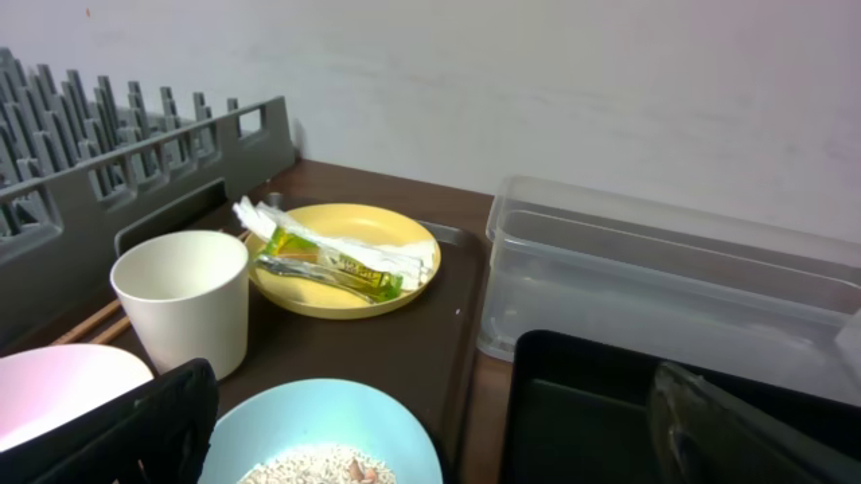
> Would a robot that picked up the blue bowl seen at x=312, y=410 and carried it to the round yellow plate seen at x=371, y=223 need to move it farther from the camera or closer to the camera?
farther
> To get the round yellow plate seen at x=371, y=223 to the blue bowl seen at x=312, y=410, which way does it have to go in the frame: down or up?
down
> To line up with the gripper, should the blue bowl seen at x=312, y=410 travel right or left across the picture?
right
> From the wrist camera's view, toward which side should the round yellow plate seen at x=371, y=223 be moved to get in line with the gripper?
right
